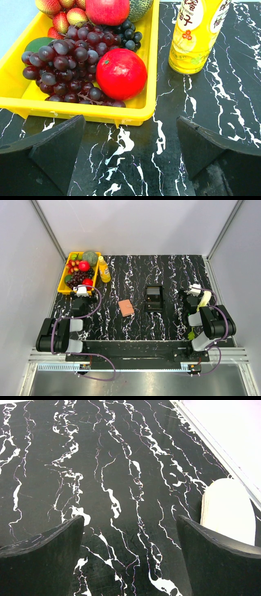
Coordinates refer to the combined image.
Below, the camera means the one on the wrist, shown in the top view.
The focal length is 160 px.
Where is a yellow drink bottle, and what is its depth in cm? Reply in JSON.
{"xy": [196, 36], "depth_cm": 23.0}
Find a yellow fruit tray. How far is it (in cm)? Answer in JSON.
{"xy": [73, 109], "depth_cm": 19.5}
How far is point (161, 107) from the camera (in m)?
0.264
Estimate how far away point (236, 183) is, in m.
0.065
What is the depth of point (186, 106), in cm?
26.4
